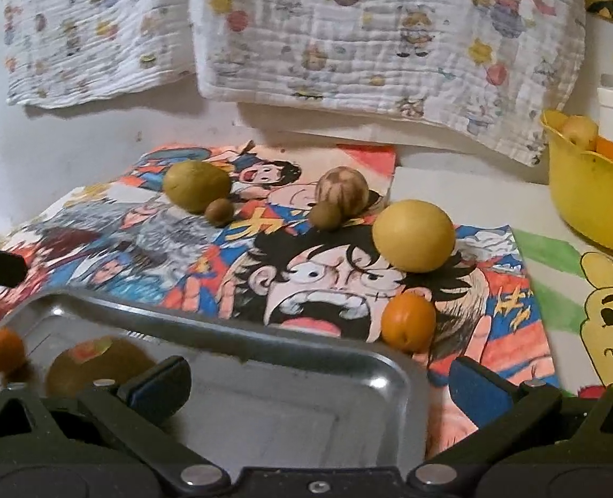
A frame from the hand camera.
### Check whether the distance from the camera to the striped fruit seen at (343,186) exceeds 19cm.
Yep

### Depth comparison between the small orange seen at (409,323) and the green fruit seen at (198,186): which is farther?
The green fruit

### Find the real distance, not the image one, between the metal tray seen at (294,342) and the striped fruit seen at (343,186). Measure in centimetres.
18.2cm

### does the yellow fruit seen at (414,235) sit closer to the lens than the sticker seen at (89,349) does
Nope

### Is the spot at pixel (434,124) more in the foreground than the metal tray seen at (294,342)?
Nope

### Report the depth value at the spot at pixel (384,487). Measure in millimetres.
52mm

